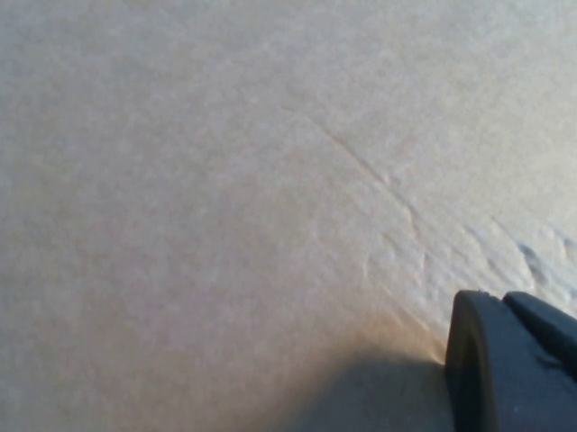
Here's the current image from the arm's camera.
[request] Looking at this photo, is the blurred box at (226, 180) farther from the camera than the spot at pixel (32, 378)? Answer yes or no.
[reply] Yes
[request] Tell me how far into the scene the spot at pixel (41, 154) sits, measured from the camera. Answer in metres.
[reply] About 0.153 m.
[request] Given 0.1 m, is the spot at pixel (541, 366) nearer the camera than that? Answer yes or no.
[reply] Yes
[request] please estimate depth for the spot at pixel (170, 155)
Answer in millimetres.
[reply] The camera is 159 mm from the spot at pixel (170, 155).
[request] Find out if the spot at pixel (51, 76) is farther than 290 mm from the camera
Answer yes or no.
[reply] No
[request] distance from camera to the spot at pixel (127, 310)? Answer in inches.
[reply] The spot at pixel (127, 310) sits about 5.2 in away.
